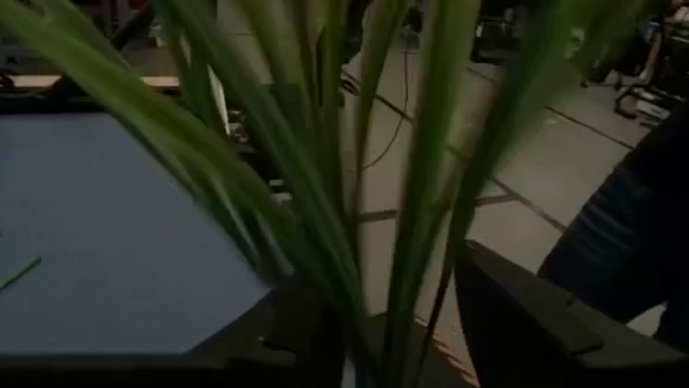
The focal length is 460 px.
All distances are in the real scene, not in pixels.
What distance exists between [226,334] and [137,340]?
37.3 centimetres

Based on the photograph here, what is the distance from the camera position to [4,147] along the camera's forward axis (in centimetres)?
63.2

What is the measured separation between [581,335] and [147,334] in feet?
1.31

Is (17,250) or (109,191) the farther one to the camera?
(109,191)

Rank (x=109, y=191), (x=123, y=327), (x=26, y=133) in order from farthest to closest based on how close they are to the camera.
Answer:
(x=26, y=133), (x=109, y=191), (x=123, y=327)

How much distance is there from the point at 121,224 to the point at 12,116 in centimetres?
35.6

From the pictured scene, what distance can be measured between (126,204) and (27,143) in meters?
0.22

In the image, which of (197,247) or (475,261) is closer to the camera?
(475,261)

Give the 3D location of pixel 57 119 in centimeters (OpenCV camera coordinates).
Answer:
(-44.5, -11.7, 73.1)

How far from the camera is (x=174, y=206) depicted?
0.57 metres

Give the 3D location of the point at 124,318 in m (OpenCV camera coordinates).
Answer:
(-0.190, 0.108, 0.408)

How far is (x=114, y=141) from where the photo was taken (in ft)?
2.27

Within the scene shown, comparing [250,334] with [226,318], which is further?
[226,318]

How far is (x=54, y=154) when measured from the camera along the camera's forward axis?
25.09 inches

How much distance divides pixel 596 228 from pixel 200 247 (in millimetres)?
548

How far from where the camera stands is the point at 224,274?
1.562 ft

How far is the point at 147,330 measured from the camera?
0.40 m

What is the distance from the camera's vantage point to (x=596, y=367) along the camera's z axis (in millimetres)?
53

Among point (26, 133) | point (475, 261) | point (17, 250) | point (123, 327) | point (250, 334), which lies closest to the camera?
point (250, 334)

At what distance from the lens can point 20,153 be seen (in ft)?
2.05

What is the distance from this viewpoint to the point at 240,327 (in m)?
0.07

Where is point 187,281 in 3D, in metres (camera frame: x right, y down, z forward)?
(-0.153, 0.086, 0.460)
